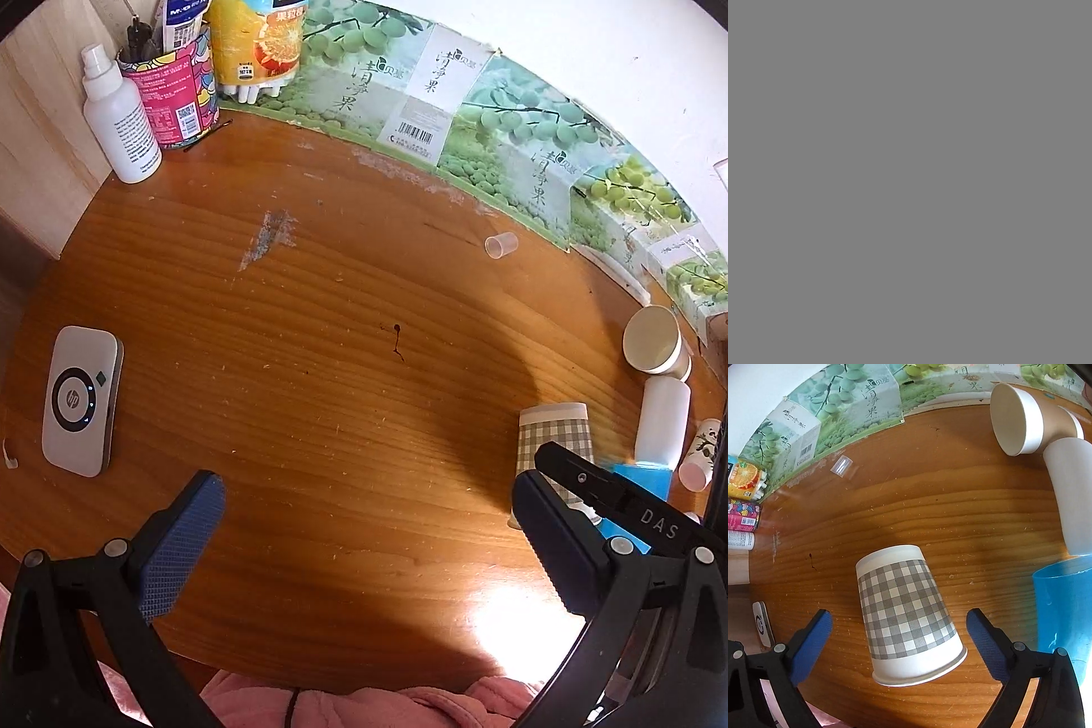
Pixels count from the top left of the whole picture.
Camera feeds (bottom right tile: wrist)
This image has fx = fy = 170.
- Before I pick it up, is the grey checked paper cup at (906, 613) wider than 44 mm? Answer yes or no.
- yes
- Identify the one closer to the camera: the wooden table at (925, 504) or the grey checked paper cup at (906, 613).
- the grey checked paper cup
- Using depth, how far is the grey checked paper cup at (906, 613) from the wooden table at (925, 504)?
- 10.0 cm
